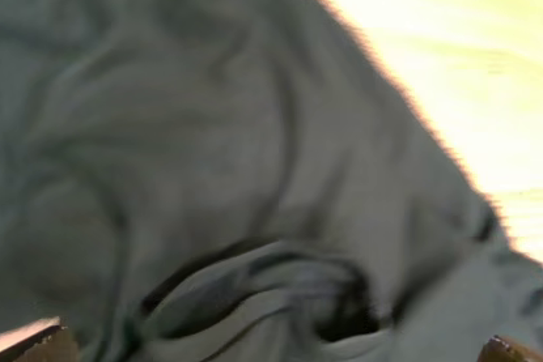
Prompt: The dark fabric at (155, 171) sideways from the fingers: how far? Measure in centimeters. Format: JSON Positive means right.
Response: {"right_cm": -6.8}

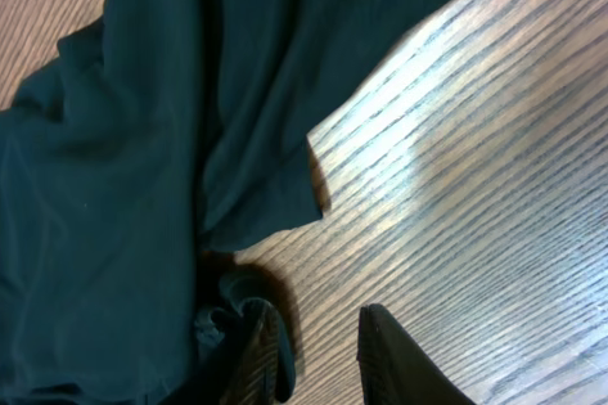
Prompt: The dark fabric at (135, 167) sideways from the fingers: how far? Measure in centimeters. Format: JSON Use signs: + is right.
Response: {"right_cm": -10.1}

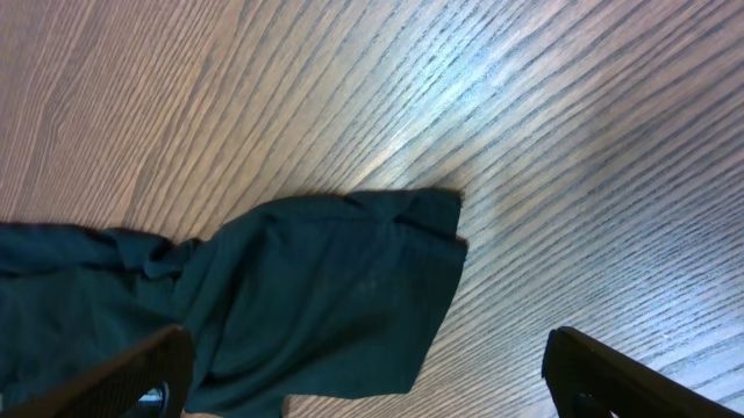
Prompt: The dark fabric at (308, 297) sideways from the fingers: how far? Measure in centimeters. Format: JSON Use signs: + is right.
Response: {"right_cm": -3.8}

